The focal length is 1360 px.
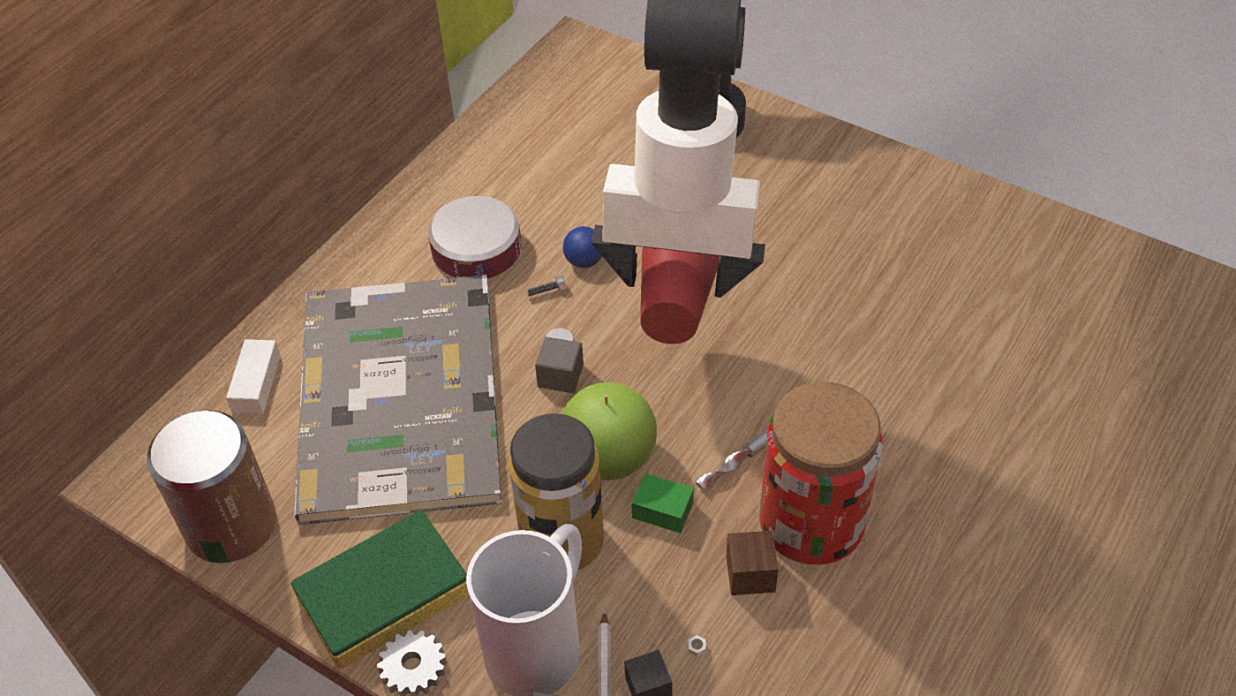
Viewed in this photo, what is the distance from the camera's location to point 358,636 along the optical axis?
3.293 ft

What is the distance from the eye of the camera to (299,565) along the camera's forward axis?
1.07 m

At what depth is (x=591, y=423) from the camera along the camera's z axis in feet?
3.51

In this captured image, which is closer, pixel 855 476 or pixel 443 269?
pixel 855 476

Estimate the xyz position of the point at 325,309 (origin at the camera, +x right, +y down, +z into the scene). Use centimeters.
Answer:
(-26.4, -3.5, 122.7)

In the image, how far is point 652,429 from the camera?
42.88 inches

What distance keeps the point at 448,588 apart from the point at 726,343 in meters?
0.34

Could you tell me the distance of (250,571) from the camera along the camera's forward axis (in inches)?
42.26

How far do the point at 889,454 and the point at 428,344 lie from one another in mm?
408

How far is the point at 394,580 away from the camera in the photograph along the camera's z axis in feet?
3.39

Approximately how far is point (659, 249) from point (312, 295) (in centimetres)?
33.4

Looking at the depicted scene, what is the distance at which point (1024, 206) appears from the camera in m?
1.31

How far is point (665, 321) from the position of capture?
3.601 feet

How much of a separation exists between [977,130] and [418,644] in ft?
6.32

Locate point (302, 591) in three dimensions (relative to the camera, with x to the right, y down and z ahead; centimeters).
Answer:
(-23.8, 18.4, 102.9)

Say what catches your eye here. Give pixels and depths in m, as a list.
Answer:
- bolt (548, 286): 1.245 m
- can (475, 238): 1.252 m

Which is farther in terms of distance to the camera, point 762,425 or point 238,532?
point 762,425

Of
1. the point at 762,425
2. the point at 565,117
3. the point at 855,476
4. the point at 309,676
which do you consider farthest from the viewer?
the point at 309,676
